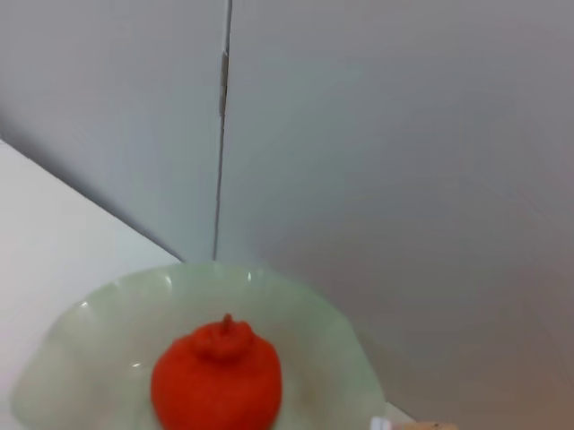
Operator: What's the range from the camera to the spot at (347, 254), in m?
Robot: 0.374 meters.
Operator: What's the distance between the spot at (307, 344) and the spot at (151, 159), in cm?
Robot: 21.9 centimeters.
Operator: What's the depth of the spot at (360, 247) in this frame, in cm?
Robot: 36.3 centimeters.
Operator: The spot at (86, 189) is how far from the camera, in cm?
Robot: 59.2 centimeters.
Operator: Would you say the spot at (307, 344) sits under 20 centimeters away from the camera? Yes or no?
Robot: No.
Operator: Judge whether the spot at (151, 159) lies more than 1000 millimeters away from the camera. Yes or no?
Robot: No.
